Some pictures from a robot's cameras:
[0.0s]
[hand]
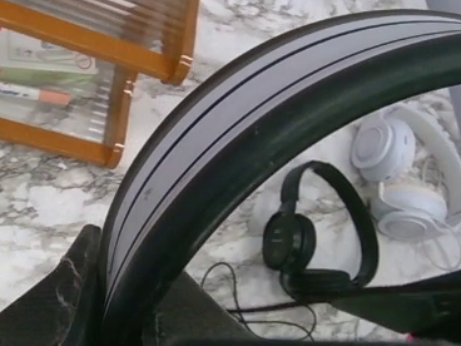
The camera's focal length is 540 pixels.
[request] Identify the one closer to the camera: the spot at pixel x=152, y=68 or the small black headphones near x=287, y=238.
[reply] The spot at pixel x=152, y=68
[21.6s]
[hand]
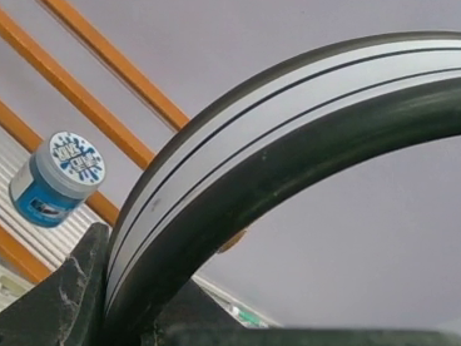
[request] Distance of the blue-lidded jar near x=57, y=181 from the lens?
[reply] 45 cm
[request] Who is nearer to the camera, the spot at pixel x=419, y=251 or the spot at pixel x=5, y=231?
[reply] The spot at pixel x=5, y=231
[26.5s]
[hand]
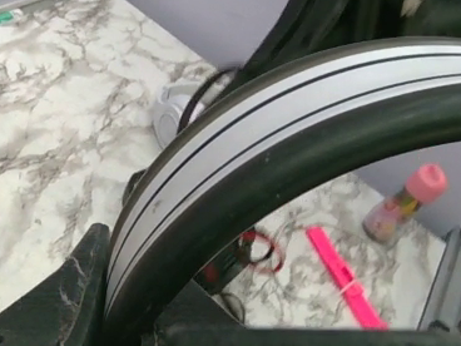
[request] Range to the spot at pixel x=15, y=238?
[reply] 54 cm
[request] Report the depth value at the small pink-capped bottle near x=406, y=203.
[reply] 77 cm
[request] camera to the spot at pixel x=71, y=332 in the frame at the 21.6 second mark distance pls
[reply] 7 cm
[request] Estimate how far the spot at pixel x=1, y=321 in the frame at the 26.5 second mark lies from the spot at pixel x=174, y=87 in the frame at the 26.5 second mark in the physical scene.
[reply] 72 cm
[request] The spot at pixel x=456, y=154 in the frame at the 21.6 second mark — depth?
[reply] 73 cm
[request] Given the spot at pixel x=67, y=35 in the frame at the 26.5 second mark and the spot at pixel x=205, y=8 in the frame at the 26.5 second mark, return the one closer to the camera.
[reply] The spot at pixel x=67, y=35 in the frame at the 26.5 second mark
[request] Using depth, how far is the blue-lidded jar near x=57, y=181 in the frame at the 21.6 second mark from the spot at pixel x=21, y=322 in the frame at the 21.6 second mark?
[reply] 39 cm
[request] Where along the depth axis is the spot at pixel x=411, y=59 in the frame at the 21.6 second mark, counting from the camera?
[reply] 9 cm
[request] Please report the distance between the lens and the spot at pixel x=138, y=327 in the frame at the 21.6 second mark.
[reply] 8 cm
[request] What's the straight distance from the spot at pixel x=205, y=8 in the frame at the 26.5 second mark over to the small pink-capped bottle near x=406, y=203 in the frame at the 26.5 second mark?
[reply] 45 cm
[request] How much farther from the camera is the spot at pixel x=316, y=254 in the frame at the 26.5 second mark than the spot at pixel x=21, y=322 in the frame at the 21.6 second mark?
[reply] 66 cm
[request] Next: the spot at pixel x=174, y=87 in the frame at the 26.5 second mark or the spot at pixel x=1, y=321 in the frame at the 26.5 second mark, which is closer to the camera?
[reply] The spot at pixel x=1, y=321 in the frame at the 26.5 second mark
